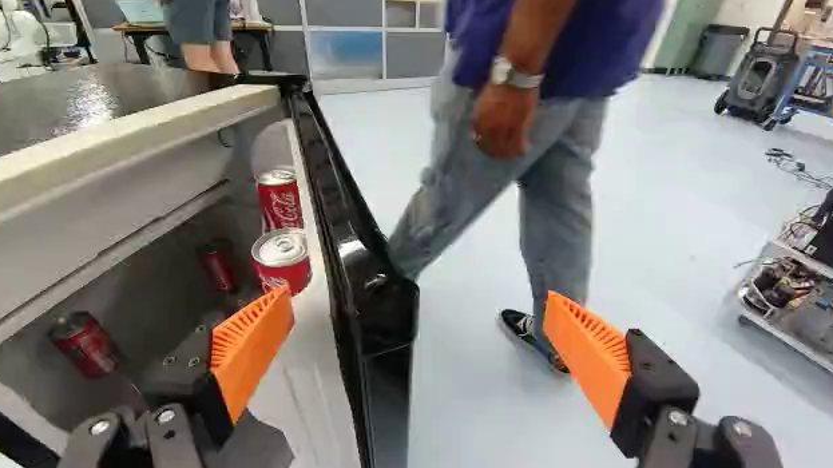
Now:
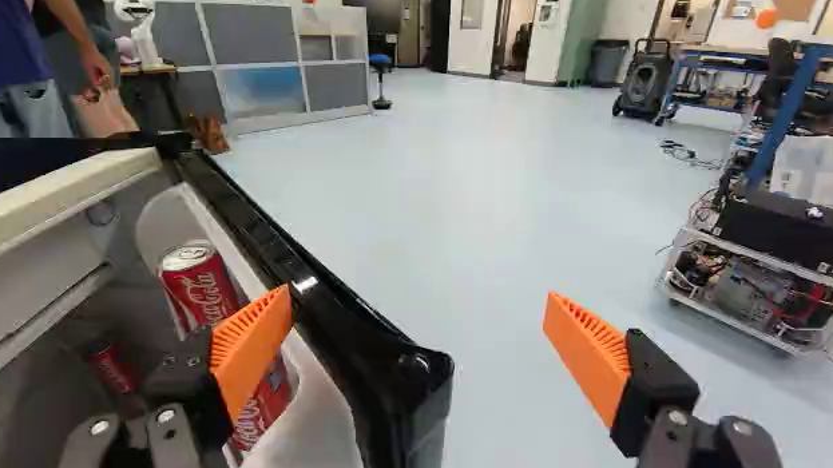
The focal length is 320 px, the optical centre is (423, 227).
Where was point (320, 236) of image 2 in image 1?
[382, 197]
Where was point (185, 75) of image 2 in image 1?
[280, 34]
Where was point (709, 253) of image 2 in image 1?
[797, 275]
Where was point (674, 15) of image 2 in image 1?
[809, 5]
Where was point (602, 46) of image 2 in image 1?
[715, 32]
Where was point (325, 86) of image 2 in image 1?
[403, 54]
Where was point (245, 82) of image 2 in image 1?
[331, 44]
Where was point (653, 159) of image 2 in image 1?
[754, 168]
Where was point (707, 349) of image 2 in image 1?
[771, 374]
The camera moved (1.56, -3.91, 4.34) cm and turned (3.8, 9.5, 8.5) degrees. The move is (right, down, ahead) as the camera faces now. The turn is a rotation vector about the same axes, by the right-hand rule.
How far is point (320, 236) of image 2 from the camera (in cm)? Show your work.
Same point in image 1: (382, 197)
Lens distortion: small
Corrected for the turn = (382, 197) rotated by (-3.8, -9.5, -8.5) degrees = (324, 228)
Parallax in y = 228 − 236 = -8 px, too small to triangulate
Depth by eye ≈ 172.8 cm
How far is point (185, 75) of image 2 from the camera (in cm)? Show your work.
Same point in image 1: (280, 34)
Lens distortion: small
Corrected for the turn = (280, 34) rotated by (-3.8, -9.5, -8.5) degrees = (189, 73)
Parallax in x = 189 − 185 = 4 px, too small to triangulate
Depth by eye ≈ 288.0 cm
